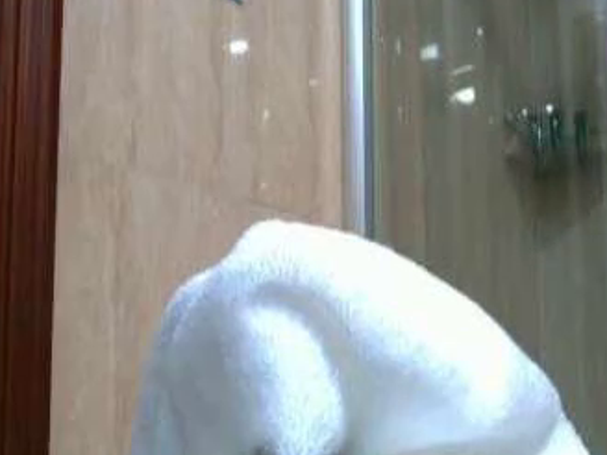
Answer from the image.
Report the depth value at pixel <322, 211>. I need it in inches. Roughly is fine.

approximately 37 inches

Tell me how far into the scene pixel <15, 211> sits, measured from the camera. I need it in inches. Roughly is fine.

approximately 22 inches

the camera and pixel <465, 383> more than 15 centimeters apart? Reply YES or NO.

YES

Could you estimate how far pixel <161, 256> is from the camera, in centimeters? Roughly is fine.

approximately 69 centimeters

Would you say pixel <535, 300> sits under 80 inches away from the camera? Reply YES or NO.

YES

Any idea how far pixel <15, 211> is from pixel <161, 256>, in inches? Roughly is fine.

approximately 7 inches

